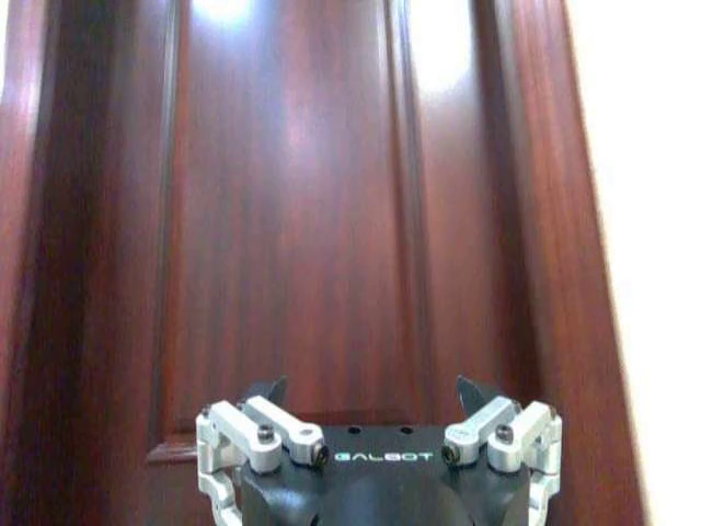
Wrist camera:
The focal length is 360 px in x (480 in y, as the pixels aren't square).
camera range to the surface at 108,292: 19in
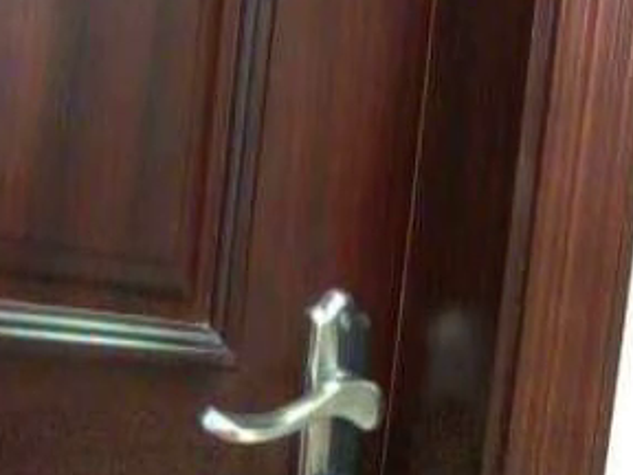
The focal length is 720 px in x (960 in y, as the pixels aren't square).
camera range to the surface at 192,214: 18in
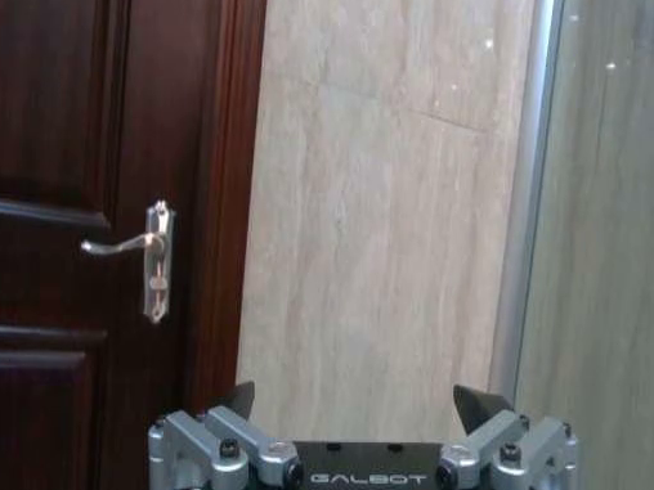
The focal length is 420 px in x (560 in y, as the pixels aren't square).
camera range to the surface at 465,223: 31in
